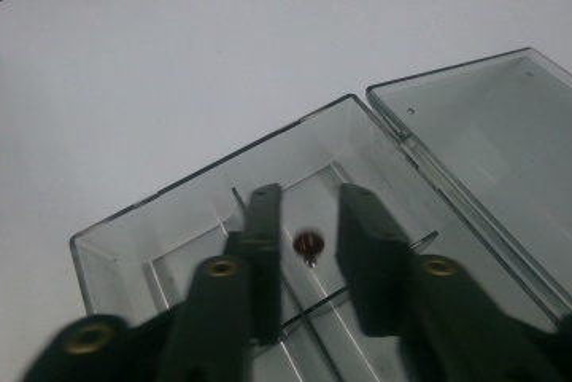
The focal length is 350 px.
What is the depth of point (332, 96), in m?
0.204
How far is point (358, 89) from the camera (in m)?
0.204
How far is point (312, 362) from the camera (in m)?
0.137
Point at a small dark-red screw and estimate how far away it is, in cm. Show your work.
Position in the image: (307, 244)
Edge pixels: (299, 231), (319, 256)
Size in pixels = √((319 - 299)² + (256 - 231)²) = 32 px
True size ≈ 1.5 cm
Depth = focal length · true size / size in pixels = 350 · 1.5 / 32 = 16.4 cm
